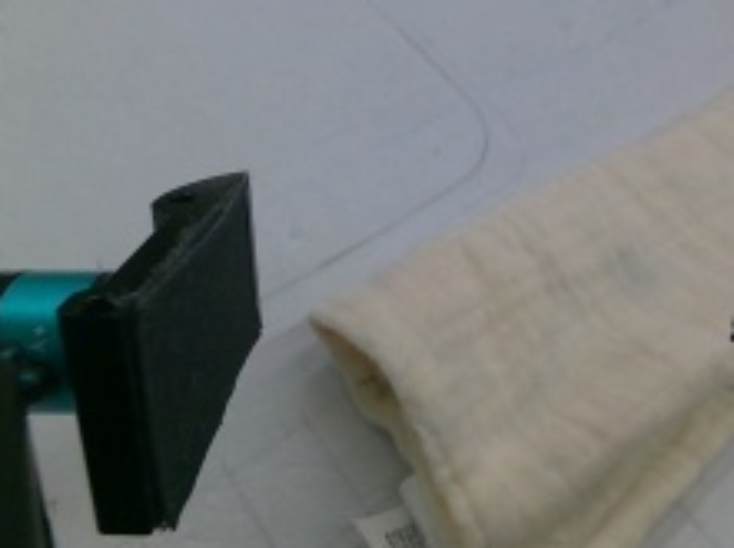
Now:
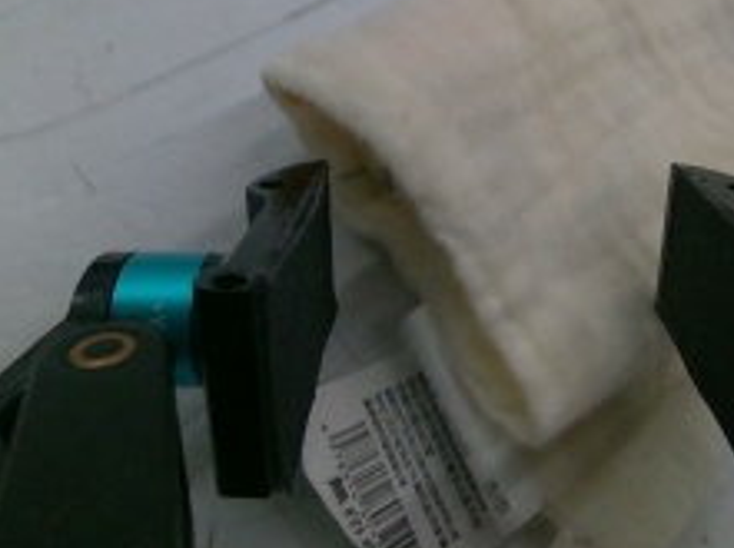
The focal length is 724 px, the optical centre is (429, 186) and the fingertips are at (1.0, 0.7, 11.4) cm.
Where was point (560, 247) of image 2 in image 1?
[501, 428]
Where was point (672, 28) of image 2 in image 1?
[582, 272]
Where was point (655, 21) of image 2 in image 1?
[570, 268]
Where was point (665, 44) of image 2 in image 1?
[578, 284]
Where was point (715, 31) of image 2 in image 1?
[613, 273]
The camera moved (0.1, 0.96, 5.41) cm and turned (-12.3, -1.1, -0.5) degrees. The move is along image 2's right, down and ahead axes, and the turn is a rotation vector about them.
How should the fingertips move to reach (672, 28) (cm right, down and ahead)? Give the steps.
Match in image 1: (582, 272)
Lens distortion: small
Corrected for the turn = (582, 272) rotated by (12.3, 1.1, 0.5) degrees = (596, 117)
Disparity in y = 117 − 28 = 89 px
Pixels from centre = 117 − 186 = -69 px
Depth = (focal length × move down − pixels from centre × move ahead) / disparity = (724 × 0.96 − (-69) × 5.41) / 89 = (695.04 − (-373.29)) / 89 = 1068.33 / 89 = 12.0 cm
Right of the camera = (x − centre x) × depth / focal length = (672 − 429) × 12.0 / 724 = 4.0 cm
Down from the camera = (y − centre y) × depth / focal length = (28 − 186) × 12.0 / 724 = -2.6 cm
From the fingertips = (right, down, depth) − fingertips = (4.0, -2.6, 12.0) − (1.0, 0.7, 11.4) = (3.0, -3.3, 0.6) cm
Between the fingers? no
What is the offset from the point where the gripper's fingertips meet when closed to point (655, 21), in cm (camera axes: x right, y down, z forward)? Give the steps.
Match in image 1: (570, 268)
Lens distortion: small
Corrected for the turn = (570, 268) rotated by (12.3, 1.1, 0.5) degrees = (584, 113)
Disparity in y = 113 − 21 = 92 px
Pixels from centre = 113 − 186 = -73 px
Depth = (focal length × move down − pixels from centre × move ahead) / disparity = (724 × 0.96 − (-73) × 5.41) / 92 = (695.04 − (-394.93)) / 92 = 1089.97 / 92 = 11.8 cm
Right of the camera = (x − centre x) × depth / focal length = (655 − 429) × 11.8 / 724 = 3.7 cm
Down from the camera = (y − centre y) × depth / focal length = (21 − 186) × 11.8 / 724 = -2.7 cm
From the fingertips = (right, down, depth) − fingertips = (3.7, -2.7, 11.8) − (1.0, 0.7, 11.4) = (2.7, -3.4, 0.4) cm
Between the fingers? no
